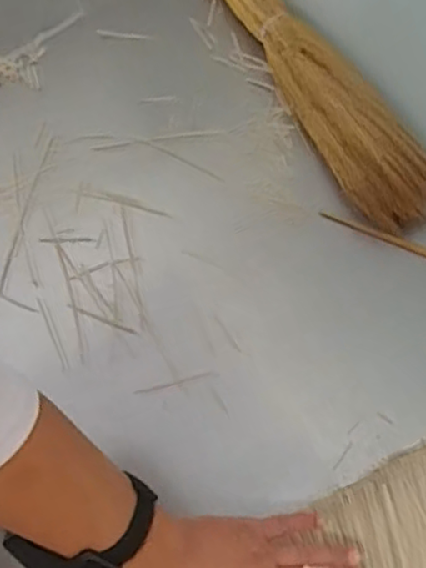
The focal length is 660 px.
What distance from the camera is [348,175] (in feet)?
2.314

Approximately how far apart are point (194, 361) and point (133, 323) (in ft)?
0.255

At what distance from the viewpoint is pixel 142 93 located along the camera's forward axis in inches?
31.64

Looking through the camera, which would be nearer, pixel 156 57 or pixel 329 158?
pixel 329 158

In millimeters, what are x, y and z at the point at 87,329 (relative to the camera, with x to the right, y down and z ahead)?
(-130, 49, 696)

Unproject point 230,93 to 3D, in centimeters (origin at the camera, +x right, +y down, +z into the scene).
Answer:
(2.2, -21.9, 79.3)

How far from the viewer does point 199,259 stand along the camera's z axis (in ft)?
2.319

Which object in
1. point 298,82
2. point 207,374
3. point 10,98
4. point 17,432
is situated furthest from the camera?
point 10,98

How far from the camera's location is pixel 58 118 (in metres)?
0.796

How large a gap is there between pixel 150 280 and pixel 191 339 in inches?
3.24

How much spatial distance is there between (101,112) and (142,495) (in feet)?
1.604

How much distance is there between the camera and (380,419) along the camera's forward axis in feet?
2.081

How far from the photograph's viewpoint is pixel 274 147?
0.757 m

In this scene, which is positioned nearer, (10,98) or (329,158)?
(329,158)

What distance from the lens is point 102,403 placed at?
0.665 metres

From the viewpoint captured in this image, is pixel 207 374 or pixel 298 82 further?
pixel 298 82

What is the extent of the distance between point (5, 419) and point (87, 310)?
353 millimetres

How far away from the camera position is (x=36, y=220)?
0.753 meters

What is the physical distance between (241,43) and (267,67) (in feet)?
0.152

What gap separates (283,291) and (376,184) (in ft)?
0.490

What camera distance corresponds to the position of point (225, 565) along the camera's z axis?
0.501 m

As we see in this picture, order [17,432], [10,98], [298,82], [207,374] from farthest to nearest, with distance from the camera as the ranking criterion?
[10,98] > [298,82] > [207,374] > [17,432]

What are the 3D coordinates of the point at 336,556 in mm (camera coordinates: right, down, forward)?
(106, 236, 541)
